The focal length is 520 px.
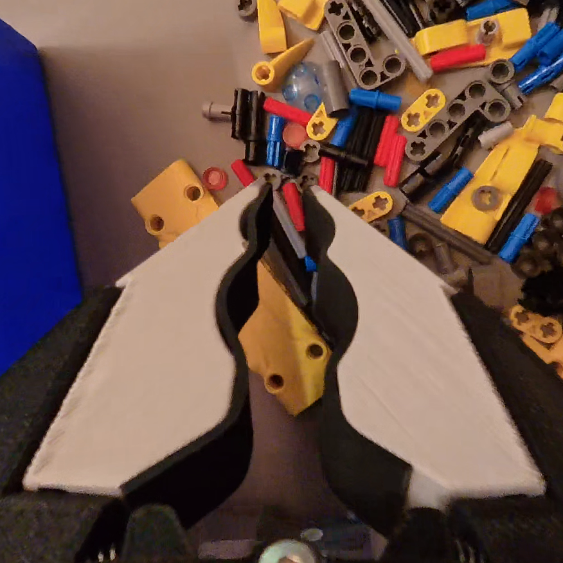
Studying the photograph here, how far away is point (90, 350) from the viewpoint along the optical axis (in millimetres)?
85

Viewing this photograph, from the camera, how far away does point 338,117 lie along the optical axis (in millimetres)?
158

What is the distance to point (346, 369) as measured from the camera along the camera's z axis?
0.081 m

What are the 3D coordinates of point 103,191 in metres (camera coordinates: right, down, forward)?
(-0.062, -0.033, 0.182)

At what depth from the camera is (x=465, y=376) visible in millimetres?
79

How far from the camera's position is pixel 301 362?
0.165m

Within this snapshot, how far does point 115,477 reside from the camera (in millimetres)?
67

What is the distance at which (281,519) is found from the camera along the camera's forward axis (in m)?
0.178

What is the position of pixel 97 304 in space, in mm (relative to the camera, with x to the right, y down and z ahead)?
(-33, 4, 94)

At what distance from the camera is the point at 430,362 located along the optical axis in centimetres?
8.2

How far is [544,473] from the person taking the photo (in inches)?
2.62
